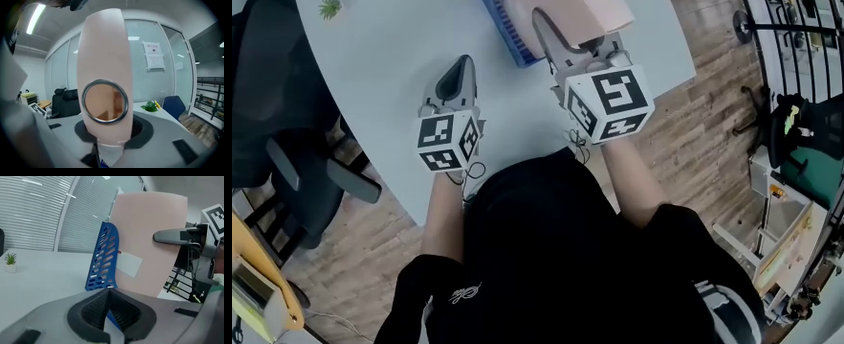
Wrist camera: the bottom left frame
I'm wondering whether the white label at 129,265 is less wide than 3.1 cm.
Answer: No.
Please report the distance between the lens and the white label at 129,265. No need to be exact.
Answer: 20 cm.
